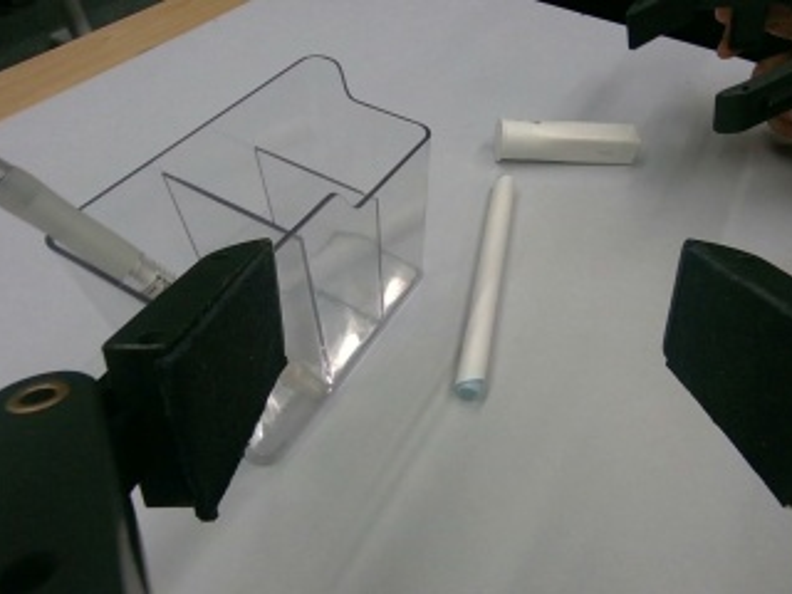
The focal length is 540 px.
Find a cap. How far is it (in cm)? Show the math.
Location: (565, 142)
Opposite edges: (495, 140), (639, 145)
Apparent size = √((639 - 495)² + (145 - 140)²) = 144 px
Actual size ≈ 9.1 cm
Distance from the camera = focal length × actual size / apparent size = 540 × 9.1 / 144 = 34.1 cm
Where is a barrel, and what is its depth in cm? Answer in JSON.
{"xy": [483, 285], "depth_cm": 26.8}
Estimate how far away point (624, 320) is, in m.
0.272
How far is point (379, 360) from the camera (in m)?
0.252
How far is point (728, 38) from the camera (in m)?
0.316
